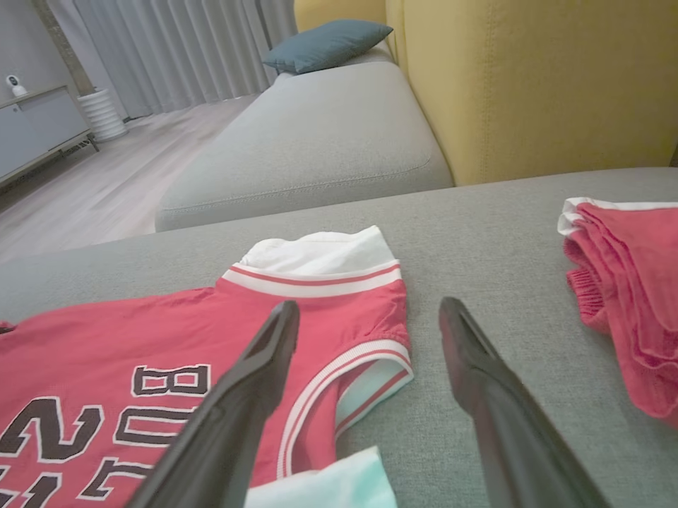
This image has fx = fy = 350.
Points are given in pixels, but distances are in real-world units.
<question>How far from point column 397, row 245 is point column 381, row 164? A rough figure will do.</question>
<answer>Best guess: 32 centimetres.</answer>
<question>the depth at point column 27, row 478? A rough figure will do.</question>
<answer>The camera is 21 centimetres from point column 27, row 478.</answer>
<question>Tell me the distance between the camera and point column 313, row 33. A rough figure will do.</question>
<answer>I'd say 165 centimetres.</answer>
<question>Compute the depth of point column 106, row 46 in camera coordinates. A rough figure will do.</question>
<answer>Its depth is about 349 centimetres.</answer>
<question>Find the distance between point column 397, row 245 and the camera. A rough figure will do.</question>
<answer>I'd say 32 centimetres.</answer>
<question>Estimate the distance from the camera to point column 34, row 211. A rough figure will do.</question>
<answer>Depth: 197 centimetres.</answer>
